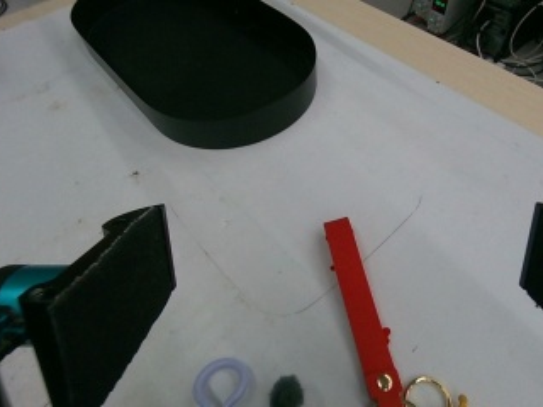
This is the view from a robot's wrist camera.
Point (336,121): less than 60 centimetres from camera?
yes

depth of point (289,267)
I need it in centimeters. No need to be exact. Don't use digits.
twenty-three centimetres

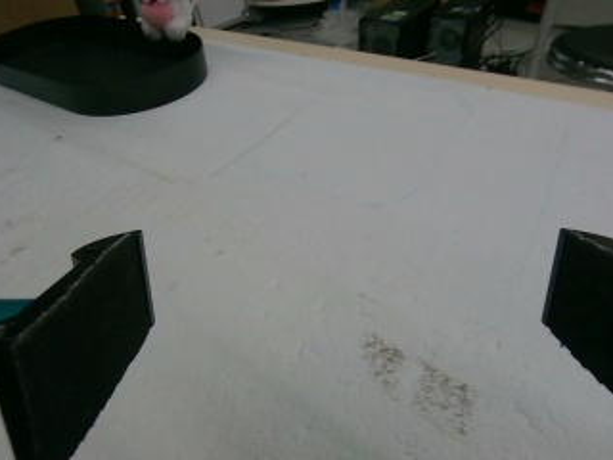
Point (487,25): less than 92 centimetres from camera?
no

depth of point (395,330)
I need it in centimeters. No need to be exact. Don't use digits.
nineteen centimetres

